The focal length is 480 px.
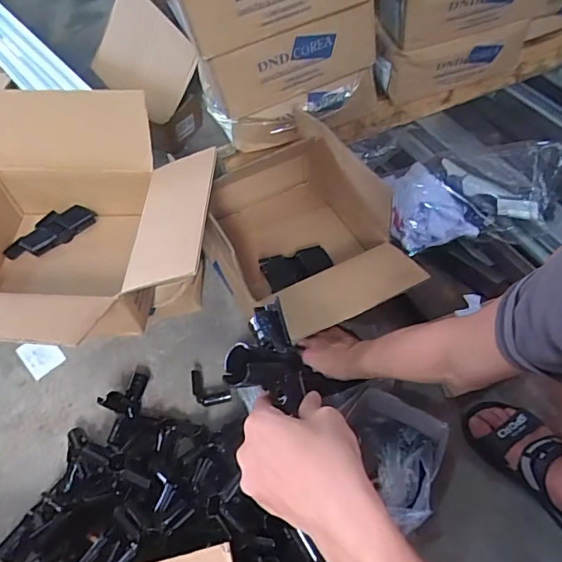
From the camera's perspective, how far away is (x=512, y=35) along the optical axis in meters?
1.028

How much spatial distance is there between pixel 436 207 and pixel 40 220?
0.780m

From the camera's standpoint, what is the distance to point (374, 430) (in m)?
0.818

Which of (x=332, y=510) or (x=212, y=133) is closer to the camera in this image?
(x=332, y=510)

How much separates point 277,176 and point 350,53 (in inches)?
11.04

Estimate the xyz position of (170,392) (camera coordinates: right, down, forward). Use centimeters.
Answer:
(-20.7, 20.9, 91.2)

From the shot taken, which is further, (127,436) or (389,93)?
(389,93)

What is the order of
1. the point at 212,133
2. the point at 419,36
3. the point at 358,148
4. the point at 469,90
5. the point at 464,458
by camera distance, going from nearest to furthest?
the point at 464,458, the point at 419,36, the point at 358,148, the point at 469,90, the point at 212,133

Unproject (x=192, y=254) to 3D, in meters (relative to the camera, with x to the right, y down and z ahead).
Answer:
(-0.170, -0.051, 0.927)

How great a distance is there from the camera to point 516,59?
1143mm

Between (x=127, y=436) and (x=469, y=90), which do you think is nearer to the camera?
(x=127, y=436)

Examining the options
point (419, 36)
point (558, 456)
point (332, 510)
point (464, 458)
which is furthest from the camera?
point (419, 36)

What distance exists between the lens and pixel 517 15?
0.994m

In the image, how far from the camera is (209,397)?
88.4cm

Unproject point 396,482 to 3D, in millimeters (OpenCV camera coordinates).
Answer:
(182, 317, 762)

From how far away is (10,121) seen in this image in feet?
2.736

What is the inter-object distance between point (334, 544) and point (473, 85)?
113.7 cm

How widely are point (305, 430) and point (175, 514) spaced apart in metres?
0.448

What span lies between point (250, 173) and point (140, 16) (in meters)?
0.511

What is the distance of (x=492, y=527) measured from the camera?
0.748 meters

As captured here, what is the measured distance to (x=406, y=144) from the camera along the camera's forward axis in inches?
42.52

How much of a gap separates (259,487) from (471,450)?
1.896 feet

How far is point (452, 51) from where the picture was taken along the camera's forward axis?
0.997 metres
